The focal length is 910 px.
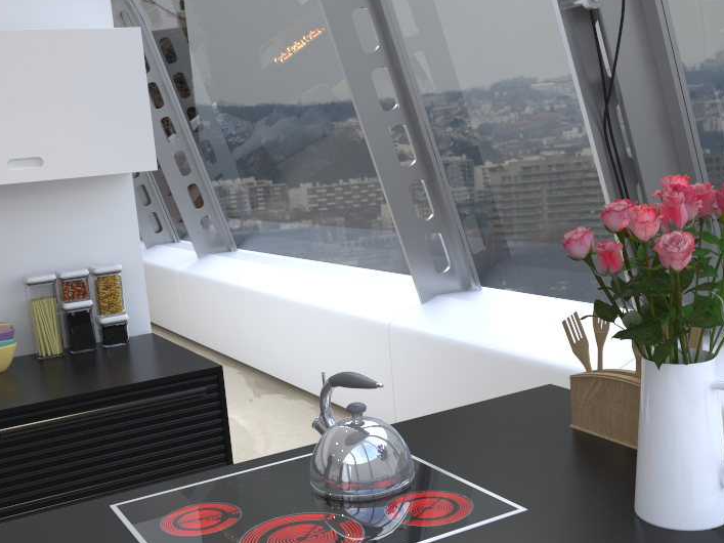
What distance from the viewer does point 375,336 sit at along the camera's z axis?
480cm

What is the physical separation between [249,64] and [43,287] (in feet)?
9.98

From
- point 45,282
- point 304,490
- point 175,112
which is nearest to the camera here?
point 304,490

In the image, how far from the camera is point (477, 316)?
4323 millimetres

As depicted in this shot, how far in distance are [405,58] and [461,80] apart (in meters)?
0.42

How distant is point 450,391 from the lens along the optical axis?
4252 millimetres

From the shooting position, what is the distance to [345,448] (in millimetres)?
1814

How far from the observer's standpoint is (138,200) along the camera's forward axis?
9.01m

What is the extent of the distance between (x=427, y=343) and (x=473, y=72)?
4.19ft

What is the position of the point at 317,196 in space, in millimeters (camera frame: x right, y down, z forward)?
(-291, -495, 5996)

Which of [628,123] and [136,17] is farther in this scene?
[136,17]

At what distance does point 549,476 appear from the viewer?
72.2 inches

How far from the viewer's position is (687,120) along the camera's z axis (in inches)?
127

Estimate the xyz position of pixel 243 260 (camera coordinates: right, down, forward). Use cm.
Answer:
(-93, -8, 712)

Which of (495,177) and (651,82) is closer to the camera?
(651,82)

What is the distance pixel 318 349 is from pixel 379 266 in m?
0.67

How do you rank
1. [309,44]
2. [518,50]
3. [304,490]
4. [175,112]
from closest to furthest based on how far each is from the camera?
1. [304,490]
2. [518,50]
3. [309,44]
4. [175,112]

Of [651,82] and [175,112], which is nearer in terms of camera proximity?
[651,82]

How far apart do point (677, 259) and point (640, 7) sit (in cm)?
205

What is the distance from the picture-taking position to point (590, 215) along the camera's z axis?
3855 millimetres

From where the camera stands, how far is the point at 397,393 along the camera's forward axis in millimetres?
4681

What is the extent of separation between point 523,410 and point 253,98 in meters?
4.35

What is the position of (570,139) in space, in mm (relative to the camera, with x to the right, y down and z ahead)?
(853, -537, 3758)
